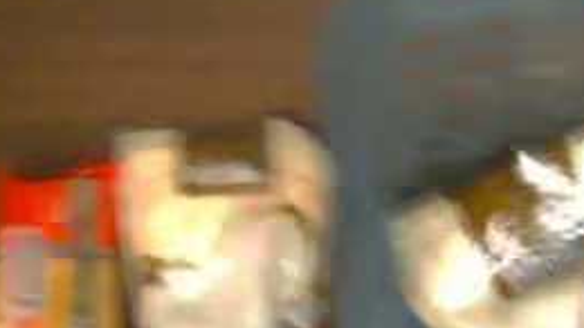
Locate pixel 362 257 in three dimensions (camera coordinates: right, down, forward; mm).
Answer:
(21, 28, 226)

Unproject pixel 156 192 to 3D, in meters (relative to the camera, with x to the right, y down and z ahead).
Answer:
(-0.096, 0.020, 0.506)

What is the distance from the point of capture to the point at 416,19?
0.287 metres

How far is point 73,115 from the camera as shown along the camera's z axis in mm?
550

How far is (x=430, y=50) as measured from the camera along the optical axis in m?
0.308

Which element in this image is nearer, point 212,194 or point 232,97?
point 212,194

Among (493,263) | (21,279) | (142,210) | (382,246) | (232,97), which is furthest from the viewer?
(232,97)

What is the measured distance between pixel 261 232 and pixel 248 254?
18 millimetres

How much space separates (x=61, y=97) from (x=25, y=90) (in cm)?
2.9

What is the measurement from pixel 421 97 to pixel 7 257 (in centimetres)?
28.5

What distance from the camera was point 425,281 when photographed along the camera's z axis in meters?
0.391

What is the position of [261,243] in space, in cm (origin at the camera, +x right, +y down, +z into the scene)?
(-2.2, 5.4, 49.5)

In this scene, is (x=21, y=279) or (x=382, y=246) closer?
(x=382, y=246)

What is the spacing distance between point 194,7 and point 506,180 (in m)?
0.315

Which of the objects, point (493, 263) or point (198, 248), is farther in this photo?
point (198, 248)

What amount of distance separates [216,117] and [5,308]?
21.0cm

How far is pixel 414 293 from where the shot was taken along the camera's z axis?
0.391 m

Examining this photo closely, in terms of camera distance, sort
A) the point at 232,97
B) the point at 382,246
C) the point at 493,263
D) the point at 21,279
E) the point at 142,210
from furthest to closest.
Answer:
the point at 232,97
the point at 142,210
the point at 21,279
the point at 493,263
the point at 382,246

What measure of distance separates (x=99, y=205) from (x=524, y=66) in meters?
0.286

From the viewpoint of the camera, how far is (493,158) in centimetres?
42.0

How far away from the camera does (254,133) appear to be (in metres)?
0.540

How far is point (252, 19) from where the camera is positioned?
604 mm

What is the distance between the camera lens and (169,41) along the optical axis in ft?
1.926
